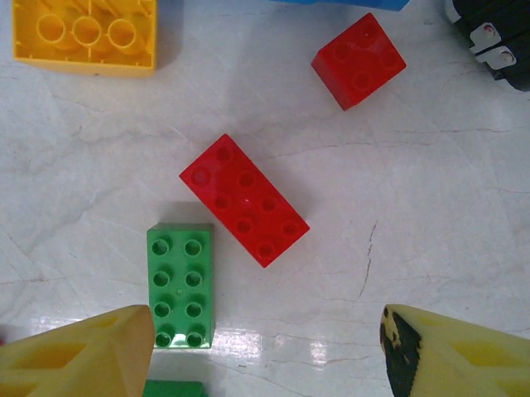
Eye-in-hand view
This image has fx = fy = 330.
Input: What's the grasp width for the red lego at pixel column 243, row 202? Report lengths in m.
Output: 0.031
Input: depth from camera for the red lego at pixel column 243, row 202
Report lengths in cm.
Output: 15.8
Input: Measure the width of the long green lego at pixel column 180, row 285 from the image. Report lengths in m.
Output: 0.032
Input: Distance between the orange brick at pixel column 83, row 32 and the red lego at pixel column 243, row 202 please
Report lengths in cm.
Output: 10.8
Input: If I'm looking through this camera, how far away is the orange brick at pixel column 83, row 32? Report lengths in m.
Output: 0.149
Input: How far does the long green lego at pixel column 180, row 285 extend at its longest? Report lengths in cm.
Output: 6.4
